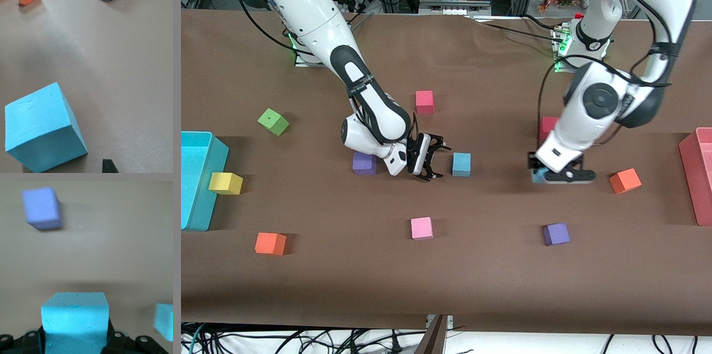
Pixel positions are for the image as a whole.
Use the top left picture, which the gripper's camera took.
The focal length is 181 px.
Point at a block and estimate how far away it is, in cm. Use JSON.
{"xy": [43, 127], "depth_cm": 16.0}
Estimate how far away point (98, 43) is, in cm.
31.5
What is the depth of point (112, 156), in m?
0.184
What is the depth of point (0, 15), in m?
0.602
